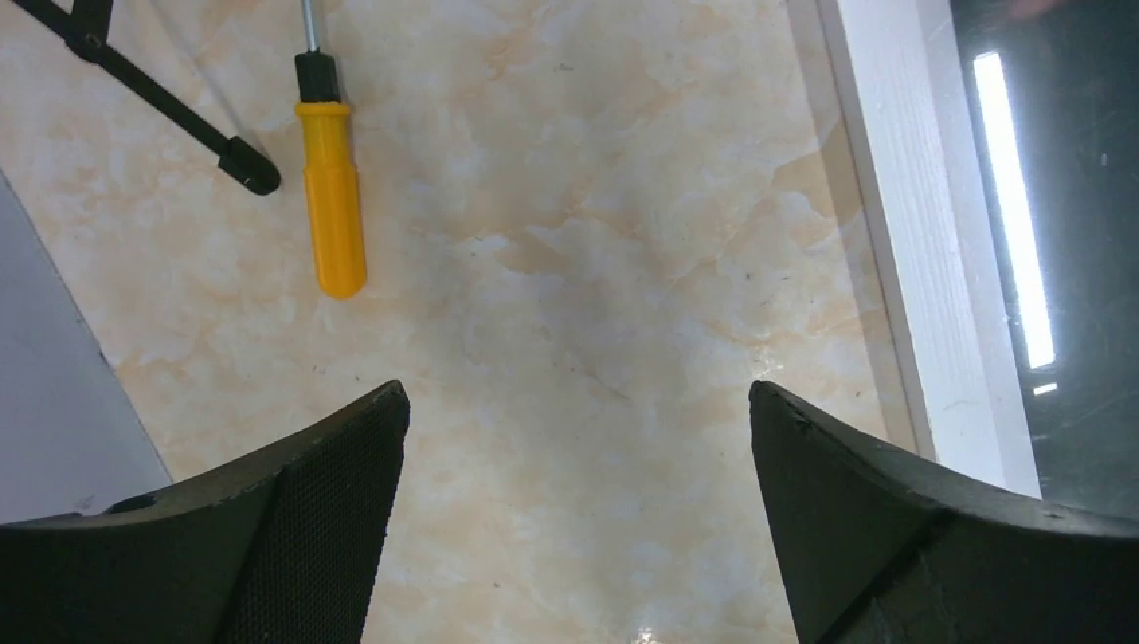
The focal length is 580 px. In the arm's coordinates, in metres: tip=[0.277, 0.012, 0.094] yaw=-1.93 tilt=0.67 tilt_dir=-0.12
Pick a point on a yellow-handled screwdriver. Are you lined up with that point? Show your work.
Yellow-handled screwdriver: pixel (332, 188)
Where the gripper would land if lowered straight down: (615, 329)
Error right in the picture ≈ -0.103 m
Error up in the picture ≈ 0.052 m
Picture right, in the arm's axes = (cos(yaw), sin(yaw)) = (cos(-1.93), sin(-1.93)) = (-0.352, -0.936)
Picture up, in the arm's axes = (-sin(yaw), cos(yaw)) = (0.936, -0.352)
Move = error right × picture right + error up × picture up = -0.103 × (-0.352, -0.936) + 0.052 × (0.936, -0.352) = (0.085, 0.078) m
New position = tip + move = (0.277, 0.012) + (0.085, 0.078) = (0.362, 0.090) m
Length of the move = √(0.085² + 0.078²) = 0.115 m
Lined up (within 0.02 m)? 0.115 ≥ 0.02, so no
